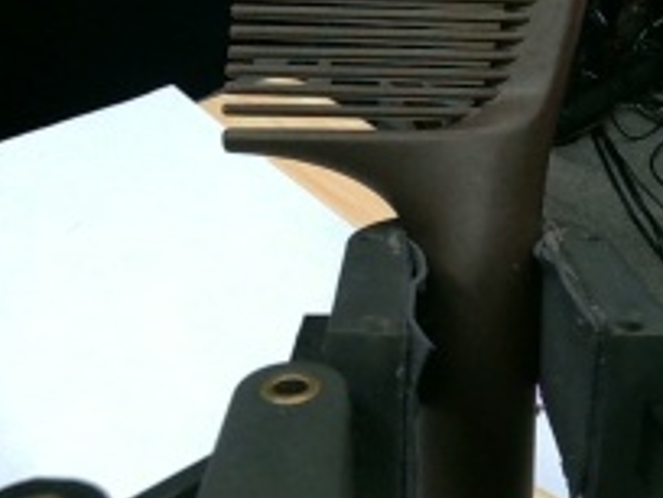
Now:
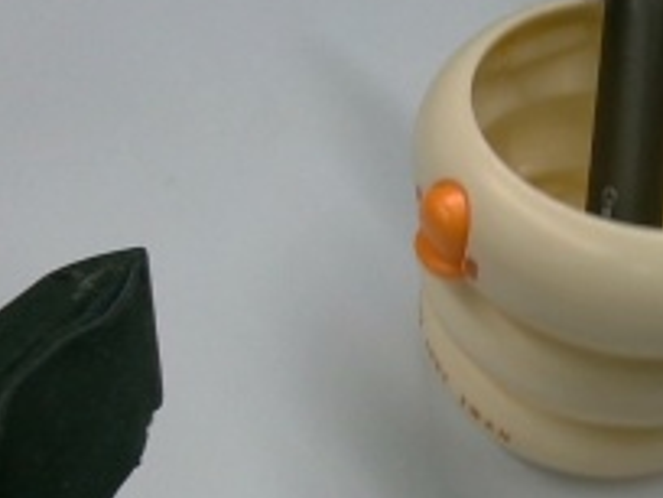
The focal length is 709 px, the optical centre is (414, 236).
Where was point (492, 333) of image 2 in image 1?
out of view
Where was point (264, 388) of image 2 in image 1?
out of view
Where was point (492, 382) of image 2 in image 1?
out of view
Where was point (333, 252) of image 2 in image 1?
out of view
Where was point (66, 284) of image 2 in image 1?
on the gripper
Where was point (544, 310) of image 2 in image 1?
out of view
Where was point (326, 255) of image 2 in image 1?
out of view
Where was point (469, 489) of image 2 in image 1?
out of view
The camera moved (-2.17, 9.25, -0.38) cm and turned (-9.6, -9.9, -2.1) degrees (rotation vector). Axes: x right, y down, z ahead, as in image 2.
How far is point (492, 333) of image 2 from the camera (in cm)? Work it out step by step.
In image 1: out of view, so can't triangulate
Depth by eye ~ 16.5 cm
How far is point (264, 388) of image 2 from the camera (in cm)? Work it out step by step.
In image 1: out of view, so can't triangulate
Depth by eye ~ 22.3 cm
